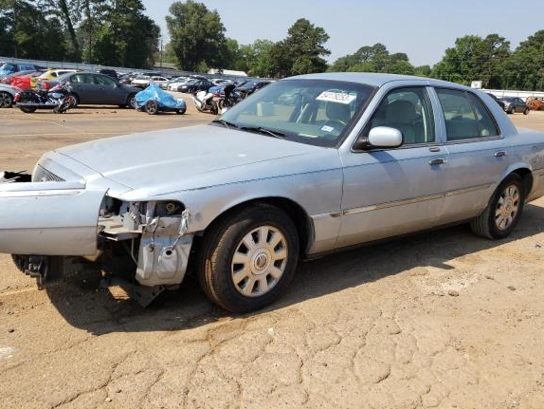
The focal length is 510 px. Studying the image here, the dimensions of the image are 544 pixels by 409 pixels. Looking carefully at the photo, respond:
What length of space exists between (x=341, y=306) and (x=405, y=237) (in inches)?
45.5

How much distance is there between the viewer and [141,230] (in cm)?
296

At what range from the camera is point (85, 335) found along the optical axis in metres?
3.15

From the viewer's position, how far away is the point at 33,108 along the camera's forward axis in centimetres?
1762

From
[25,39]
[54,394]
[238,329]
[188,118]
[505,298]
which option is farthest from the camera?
[25,39]

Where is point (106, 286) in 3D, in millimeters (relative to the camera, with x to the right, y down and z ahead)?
(-1086, 535, 3359)

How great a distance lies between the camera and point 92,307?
3503mm

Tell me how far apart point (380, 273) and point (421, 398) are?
1722mm

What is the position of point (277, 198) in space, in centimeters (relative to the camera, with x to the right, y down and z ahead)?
(4, -4, 351)

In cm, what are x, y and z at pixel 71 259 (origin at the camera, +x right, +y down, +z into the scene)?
(-135, 37, 343)

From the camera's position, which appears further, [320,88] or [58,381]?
[320,88]

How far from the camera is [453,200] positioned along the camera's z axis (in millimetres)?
4716

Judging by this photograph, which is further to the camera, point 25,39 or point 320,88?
point 25,39

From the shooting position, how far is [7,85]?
1878cm

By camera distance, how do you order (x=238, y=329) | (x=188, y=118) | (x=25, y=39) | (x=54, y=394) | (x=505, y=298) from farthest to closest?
(x=25, y=39), (x=188, y=118), (x=505, y=298), (x=238, y=329), (x=54, y=394)

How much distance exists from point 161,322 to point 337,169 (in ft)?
5.34

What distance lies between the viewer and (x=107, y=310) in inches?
137

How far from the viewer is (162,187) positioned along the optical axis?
3.00 m

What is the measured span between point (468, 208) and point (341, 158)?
186cm

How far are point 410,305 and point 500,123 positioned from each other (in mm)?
2526

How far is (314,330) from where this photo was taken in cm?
339

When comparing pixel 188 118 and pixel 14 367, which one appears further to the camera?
pixel 188 118

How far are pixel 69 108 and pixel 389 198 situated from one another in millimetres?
18200
